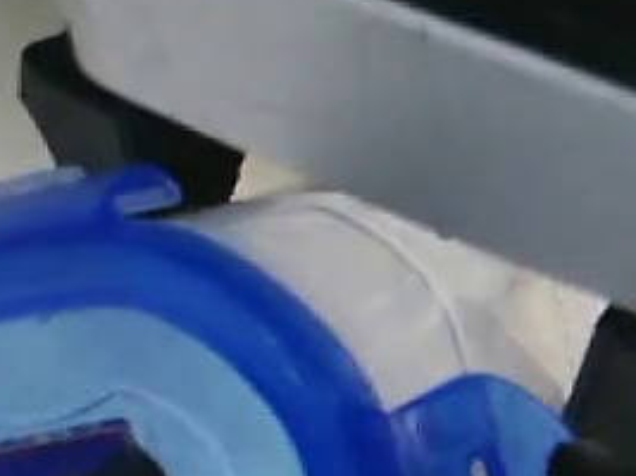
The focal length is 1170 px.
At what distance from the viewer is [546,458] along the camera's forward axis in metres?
0.131

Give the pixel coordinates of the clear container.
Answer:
[337, 274]

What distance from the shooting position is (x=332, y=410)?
11.1 centimetres

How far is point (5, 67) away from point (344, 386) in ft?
0.504

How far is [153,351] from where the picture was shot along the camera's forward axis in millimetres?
117

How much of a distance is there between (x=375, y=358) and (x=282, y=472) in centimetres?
1.5

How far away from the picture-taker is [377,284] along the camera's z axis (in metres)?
0.127

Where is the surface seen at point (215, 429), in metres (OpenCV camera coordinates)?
(-0.010, 0.019, 0.115)

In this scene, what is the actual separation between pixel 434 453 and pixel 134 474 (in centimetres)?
3.0

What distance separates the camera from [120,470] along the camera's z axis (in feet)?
0.357

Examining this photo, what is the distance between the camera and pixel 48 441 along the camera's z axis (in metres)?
0.124

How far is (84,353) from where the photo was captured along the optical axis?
0.120 m

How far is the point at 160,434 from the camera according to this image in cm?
11.8

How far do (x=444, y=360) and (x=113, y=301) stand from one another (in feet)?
0.117

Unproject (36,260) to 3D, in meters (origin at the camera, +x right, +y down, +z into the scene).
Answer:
(-0.029, 0.002, 0.123)
